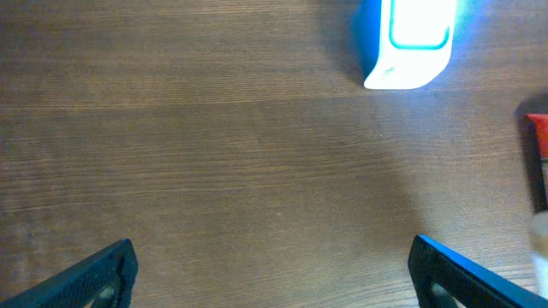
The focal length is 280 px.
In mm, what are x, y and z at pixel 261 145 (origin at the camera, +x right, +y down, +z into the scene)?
(-17, -11, 339)

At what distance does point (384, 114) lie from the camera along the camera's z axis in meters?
0.37

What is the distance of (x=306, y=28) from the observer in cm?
36.9

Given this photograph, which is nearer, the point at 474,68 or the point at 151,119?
the point at 151,119

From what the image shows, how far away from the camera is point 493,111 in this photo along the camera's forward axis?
0.39 metres

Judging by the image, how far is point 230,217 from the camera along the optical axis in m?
0.32

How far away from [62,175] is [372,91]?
1.265 ft

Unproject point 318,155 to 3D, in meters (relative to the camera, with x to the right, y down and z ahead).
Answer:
(0.054, 0.000, 0.347)

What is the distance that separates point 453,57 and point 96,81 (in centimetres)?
47.3

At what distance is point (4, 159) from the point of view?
0.30 metres

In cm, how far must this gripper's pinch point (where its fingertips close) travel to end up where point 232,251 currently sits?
24.0

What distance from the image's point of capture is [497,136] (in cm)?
38.5

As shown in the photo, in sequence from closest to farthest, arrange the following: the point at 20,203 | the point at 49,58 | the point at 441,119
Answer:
the point at 20,203
the point at 49,58
the point at 441,119

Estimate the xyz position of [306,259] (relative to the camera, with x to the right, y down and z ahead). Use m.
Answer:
(0.037, 0.123, 0.327)

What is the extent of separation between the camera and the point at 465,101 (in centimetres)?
38.6

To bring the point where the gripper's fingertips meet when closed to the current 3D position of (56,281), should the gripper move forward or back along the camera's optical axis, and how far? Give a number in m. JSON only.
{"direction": "back", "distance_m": 0.027}

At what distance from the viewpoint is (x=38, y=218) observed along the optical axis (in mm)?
296

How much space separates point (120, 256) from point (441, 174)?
38.6 centimetres

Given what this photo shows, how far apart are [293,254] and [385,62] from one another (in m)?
0.24

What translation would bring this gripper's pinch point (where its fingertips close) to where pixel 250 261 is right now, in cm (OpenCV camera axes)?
(-2.8, 8.8, 22.3)

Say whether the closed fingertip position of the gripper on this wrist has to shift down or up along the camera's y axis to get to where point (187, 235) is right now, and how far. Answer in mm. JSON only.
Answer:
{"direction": "down", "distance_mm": 57}

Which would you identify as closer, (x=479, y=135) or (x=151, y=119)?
(x=151, y=119)

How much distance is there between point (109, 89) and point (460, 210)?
1.525 ft

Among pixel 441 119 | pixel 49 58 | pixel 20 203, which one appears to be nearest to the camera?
pixel 20 203

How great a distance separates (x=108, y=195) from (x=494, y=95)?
1.719 ft

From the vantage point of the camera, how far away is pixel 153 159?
1.051ft

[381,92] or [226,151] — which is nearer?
[226,151]
